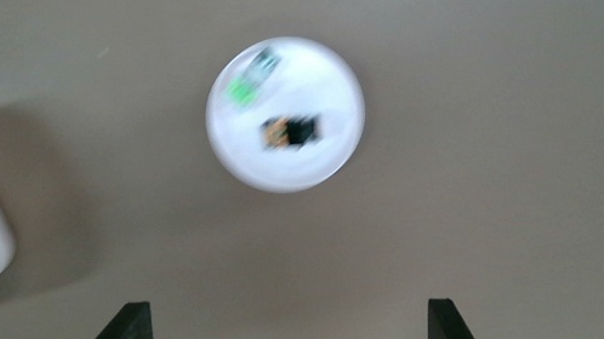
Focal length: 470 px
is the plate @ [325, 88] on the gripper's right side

Yes.

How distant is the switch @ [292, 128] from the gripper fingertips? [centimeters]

42.5 cm.

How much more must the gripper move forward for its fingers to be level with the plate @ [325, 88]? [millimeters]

419 mm.

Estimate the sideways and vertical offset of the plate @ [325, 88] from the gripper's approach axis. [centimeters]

Right by 2.1 cm / up by 7.2 cm.

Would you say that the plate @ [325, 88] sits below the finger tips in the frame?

No.

